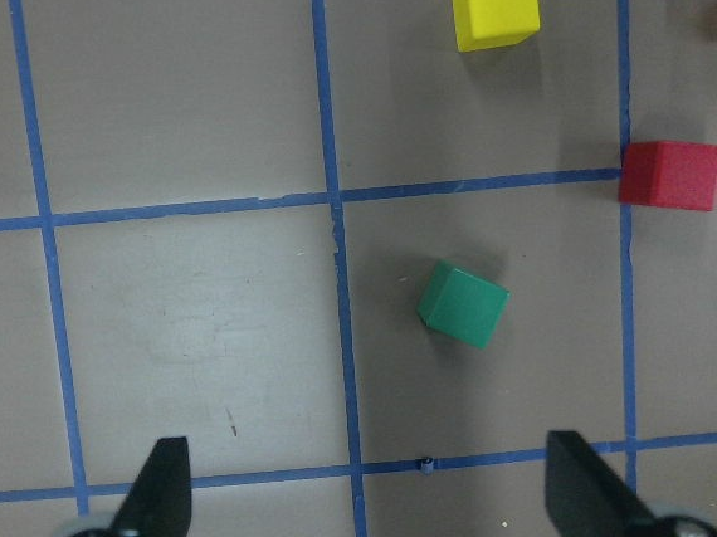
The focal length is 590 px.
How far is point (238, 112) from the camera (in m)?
0.47
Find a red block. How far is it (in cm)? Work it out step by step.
Location: (664, 172)
Opposite edges: (666, 207), (672, 141)
Size in pixels = sqrt((672 - 666)**2 + (207 - 141)**2) = 66 px
Actual size ~ 4.9 cm
Distance = focal length * actual size / size in pixels = 590 * 4.9 / 66 = 43.8 cm
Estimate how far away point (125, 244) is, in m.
0.49
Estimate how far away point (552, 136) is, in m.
0.48
